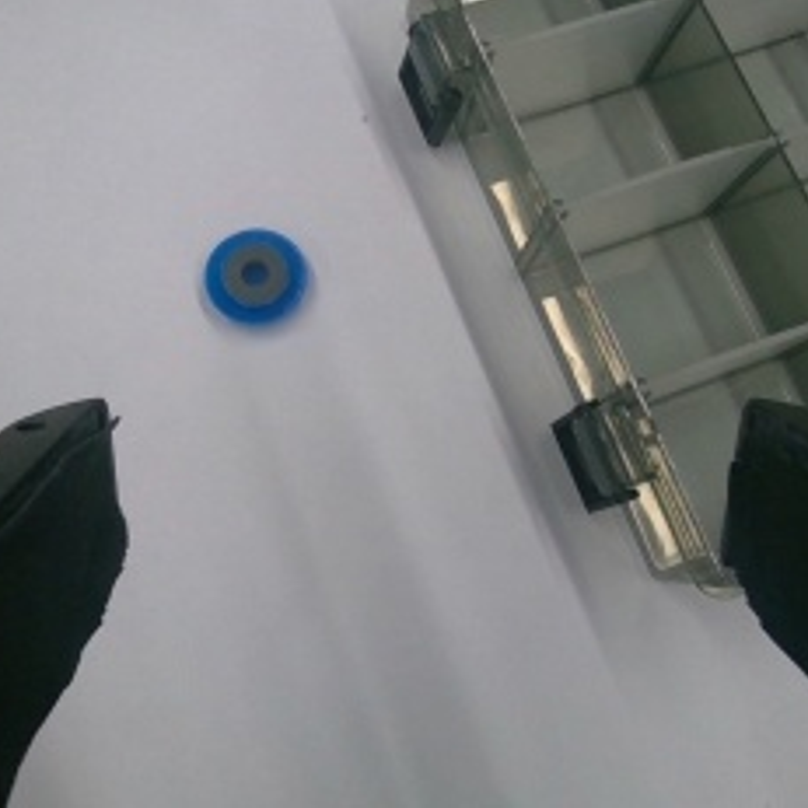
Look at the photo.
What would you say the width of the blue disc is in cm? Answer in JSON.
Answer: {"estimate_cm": 2.9}
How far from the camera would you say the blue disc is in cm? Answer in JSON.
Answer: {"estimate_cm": 21.8}
